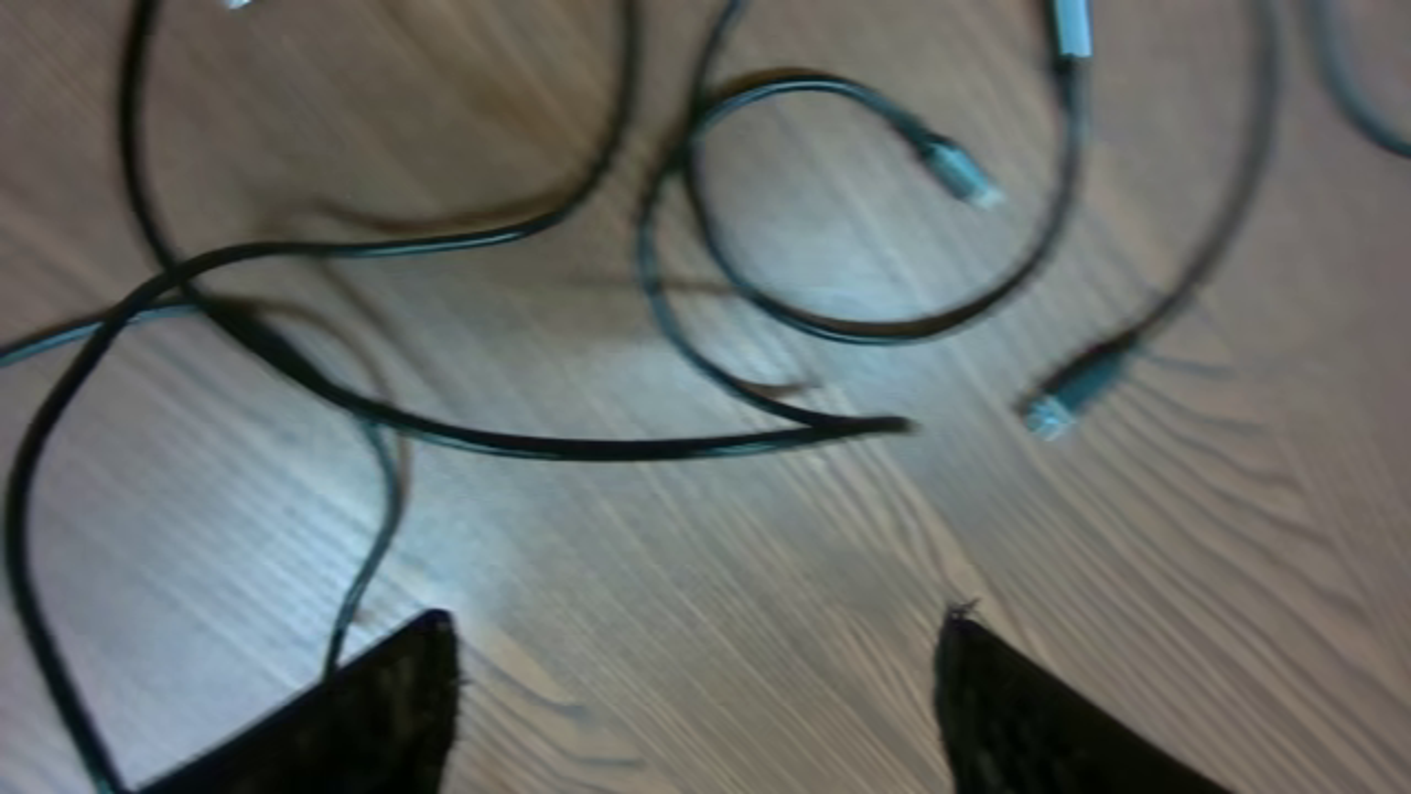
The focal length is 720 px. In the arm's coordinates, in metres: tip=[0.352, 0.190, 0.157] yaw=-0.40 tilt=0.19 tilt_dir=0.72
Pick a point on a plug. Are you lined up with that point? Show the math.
Plug: pixel (1074, 387)
Spot straight below the gripper: (666, 363)
Offset right in the image ≈ 0.148 m
Offset up in the image ≈ -0.009 m
Image right, in the arm's axes = (cos(yaw), sin(yaw)) = (cos(-0.40), sin(-0.40)) = (0.921, -0.389)
Image up, in the arm's axes = (-sin(yaw), cos(yaw)) = (0.389, 0.921)
Move = offset right × image right + offset up × image up = 0.148 × (0.921, -0.389) + (-0.009) × (0.389, 0.921) = (0.133, -0.066) m
Target = tip + move = (0.352, 0.190) + (0.133, -0.066) = (0.485, 0.124) m
Distance to move = √(0.133² + (-0.066)²) = 0.148 m
Lined up (within 0.02 m)? 0.148 ≥ 0.02, so no
